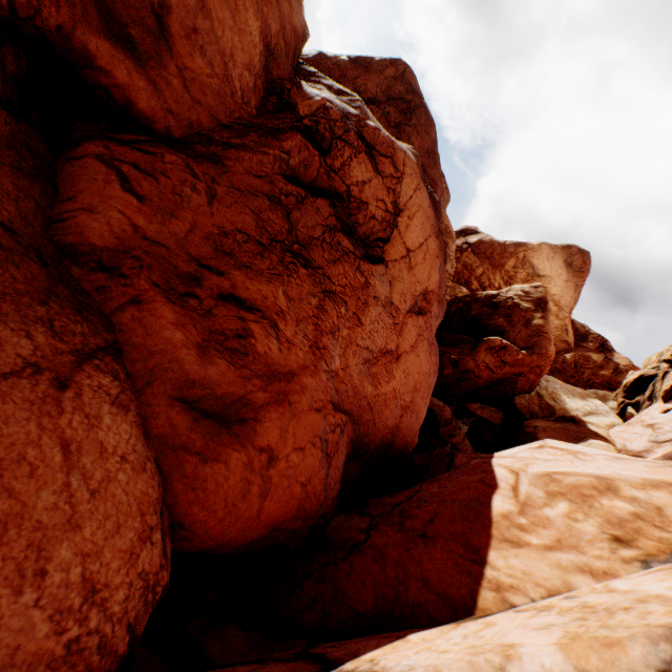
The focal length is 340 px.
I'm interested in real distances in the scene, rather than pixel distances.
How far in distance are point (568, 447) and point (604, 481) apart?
2688 mm

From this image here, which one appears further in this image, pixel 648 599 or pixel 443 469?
pixel 443 469

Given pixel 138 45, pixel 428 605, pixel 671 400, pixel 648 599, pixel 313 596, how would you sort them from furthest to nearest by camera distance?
pixel 671 400 → pixel 138 45 → pixel 313 596 → pixel 428 605 → pixel 648 599

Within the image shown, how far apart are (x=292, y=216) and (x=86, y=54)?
5680mm

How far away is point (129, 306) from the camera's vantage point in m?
5.60

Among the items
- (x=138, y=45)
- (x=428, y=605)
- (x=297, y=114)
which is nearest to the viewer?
(x=428, y=605)

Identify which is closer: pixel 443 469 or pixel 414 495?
pixel 414 495

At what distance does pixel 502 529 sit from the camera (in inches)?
280

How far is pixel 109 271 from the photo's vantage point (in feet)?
19.0

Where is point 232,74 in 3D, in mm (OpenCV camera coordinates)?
(-3227, -8175, 10484)

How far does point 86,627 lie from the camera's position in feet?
12.5

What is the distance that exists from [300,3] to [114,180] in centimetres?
1411

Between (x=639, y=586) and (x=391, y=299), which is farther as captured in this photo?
(x=391, y=299)

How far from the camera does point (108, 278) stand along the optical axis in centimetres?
576

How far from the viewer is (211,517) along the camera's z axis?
566 centimetres

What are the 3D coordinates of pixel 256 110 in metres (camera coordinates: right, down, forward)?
(-2.73, -7.75, 11.56)

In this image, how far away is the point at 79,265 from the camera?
5871 millimetres

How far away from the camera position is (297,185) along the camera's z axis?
37.2 ft

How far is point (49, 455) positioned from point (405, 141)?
32.3 m

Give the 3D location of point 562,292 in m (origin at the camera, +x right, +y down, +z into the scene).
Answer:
(28.35, -5.46, 42.09)

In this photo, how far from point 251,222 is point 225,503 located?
6754mm

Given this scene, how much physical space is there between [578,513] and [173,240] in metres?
10.2

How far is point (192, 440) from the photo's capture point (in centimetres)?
544
